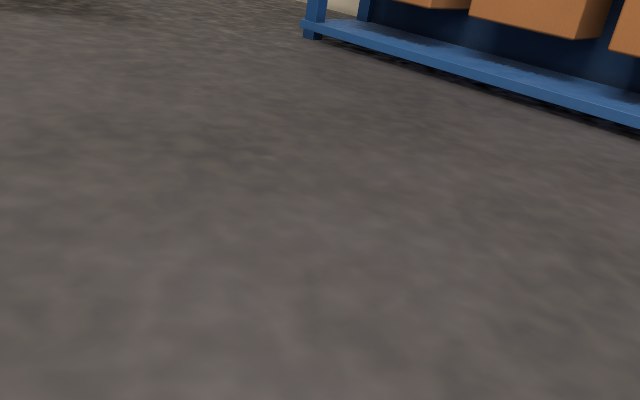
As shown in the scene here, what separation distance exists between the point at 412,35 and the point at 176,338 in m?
1.737

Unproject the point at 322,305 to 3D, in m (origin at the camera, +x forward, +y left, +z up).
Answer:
(0.576, -0.003, -0.106)

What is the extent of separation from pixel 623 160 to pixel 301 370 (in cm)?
100.8

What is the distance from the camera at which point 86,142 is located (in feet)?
2.829

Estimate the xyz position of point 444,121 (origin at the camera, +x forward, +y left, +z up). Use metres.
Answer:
(1.279, -0.278, 0.175)

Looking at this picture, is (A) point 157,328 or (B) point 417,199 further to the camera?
(B) point 417,199

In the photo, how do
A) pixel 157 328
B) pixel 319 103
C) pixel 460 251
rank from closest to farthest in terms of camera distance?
pixel 157 328 → pixel 460 251 → pixel 319 103

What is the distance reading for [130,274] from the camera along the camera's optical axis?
574 mm

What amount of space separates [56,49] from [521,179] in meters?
1.069

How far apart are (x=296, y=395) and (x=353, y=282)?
0.185 meters

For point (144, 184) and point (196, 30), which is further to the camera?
point (196, 30)

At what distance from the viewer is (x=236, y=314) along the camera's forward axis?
0.542m

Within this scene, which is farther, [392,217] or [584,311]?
[392,217]

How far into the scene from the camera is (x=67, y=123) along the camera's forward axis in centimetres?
92.1

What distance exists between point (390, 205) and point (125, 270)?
1.279 ft

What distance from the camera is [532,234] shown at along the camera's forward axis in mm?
806

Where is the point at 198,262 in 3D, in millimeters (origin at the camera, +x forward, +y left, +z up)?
(613, 130, -67)

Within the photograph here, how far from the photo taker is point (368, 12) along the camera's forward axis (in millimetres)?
2139

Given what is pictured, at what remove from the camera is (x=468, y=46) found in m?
1.945

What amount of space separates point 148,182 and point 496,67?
1231mm

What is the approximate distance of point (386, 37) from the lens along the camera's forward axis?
1.885 m

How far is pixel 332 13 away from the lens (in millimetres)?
2732

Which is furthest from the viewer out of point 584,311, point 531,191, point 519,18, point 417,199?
point 519,18
